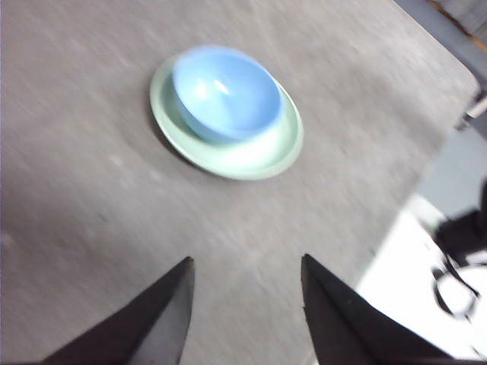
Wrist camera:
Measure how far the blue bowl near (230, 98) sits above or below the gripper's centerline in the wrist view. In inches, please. 0.5 inches up.
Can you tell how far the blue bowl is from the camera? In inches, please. 18.7 inches.
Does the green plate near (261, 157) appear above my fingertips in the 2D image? Yes.
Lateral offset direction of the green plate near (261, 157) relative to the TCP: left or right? Right.
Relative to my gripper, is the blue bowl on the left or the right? Left.
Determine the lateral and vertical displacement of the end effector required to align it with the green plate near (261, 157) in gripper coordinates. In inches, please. 0.6 inches right, then 2.2 inches down.
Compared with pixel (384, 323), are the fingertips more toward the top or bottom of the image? Top.
